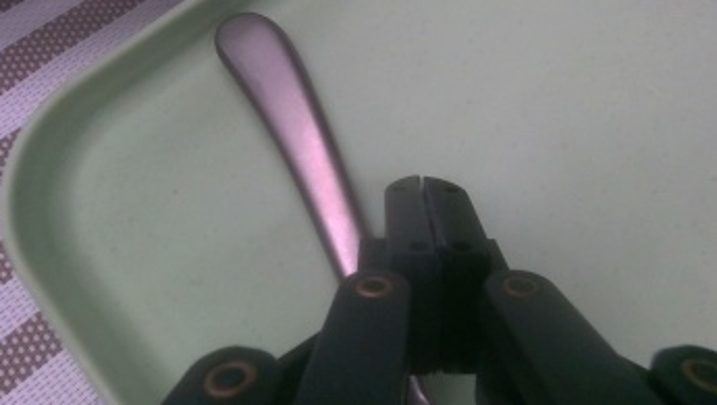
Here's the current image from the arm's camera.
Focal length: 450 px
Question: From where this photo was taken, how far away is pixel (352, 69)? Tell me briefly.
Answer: 0.125 metres from the camera.

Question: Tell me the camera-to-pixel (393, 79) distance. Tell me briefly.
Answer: I'd estimate 0.124 metres.

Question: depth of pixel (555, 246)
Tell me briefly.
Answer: Pixel (555, 246) sits about 0.115 metres away.

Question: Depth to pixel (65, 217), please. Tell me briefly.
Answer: 0.114 metres, roughly.

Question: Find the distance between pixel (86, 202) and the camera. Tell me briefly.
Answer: Maybe 0.117 metres.

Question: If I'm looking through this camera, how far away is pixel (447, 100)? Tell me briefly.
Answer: About 0.123 metres from the camera.

